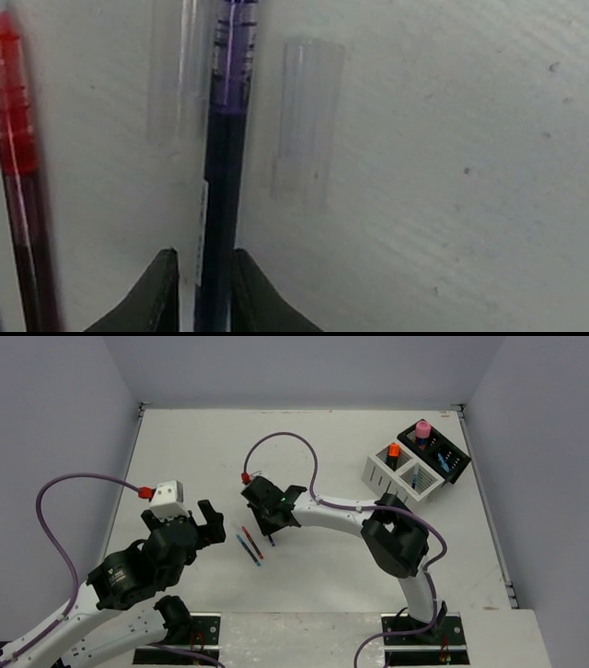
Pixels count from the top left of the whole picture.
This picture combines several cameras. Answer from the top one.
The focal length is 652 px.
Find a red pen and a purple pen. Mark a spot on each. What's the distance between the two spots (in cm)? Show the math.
Red pen: at (20, 192), depth ≈ 16.8 cm
Purple pen: at (223, 141), depth ≈ 15.8 cm
Gap in the image plane ≈ 5.4 cm
Depth gap = 16.8 - 15.8 = 1.0 cm
Straight-line distance = √(gap in the image plane² + depth gap²) = √(5.4² + 1.0²) = 5.5 cm
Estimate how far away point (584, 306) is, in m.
0.17
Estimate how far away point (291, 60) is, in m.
0.16
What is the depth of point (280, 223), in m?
0.17
